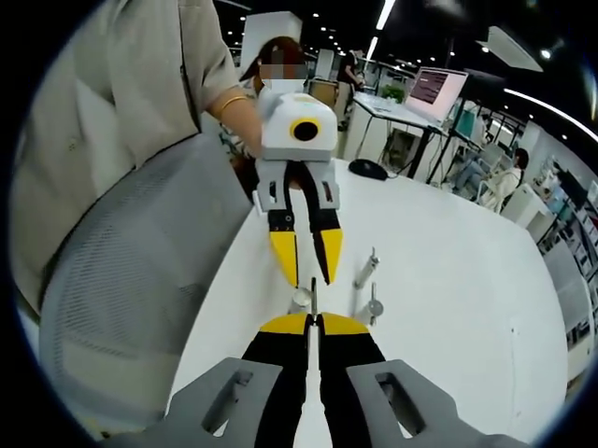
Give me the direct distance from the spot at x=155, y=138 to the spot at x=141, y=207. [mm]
~89 mm
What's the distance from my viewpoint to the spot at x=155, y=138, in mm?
Maybe 174 mm.
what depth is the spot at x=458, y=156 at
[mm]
Close to 2083 mm.
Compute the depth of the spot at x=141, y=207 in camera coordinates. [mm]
Roughly 179 mm from the viewpoint.
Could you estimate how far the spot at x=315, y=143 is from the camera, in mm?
I'd estimate 180 mm.
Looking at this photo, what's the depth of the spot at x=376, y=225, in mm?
Somewhere near 371 mm.
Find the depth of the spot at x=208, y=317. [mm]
207 mm, roughly.
